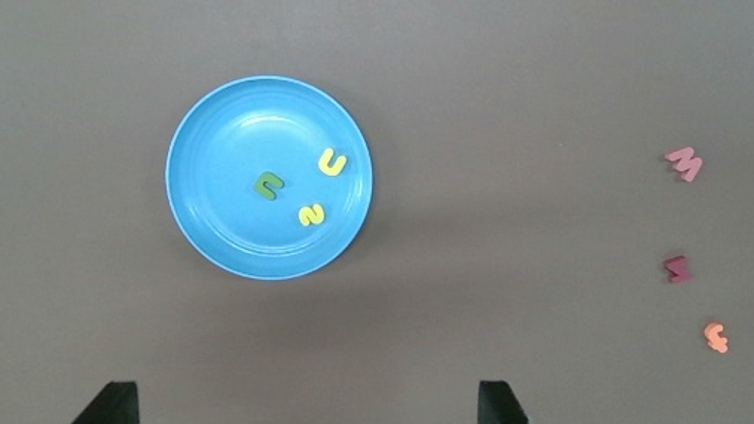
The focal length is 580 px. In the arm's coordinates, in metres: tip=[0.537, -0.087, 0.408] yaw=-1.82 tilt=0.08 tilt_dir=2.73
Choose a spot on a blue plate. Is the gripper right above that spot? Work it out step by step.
Blue plate: pixel (255, 200)
Where the gripper would land: (341, 169)
Offset right in the image ≈ -0.087 m
Offset up in the image ≈ -0.030 m
Image right, in the arm's axes = (cos(yaw), sin(yaw)) = (cos(-1.82), sin(-1.82)) = (-0.247, -0.969)
Image up, in the arm's axes = (-sin(yaw), cos(yaw)) = (0.969, -0.247)
Move = offset right * image right + offset up * image up = -0.087 * (-0.247, -0.969) + (-0.030) * (0.969, -0.247) = (-0.008, 0.092) m
Target = tip + move = (0.537, -0.087) + (-0.008, 0.092) = (0.529, 0.005) m
Length of the move = sqrt((-0.008)^2 + 0.092^2) = 0.092 m
Lined up (within 0.02 m)? 0.092 >= 0.02, so no
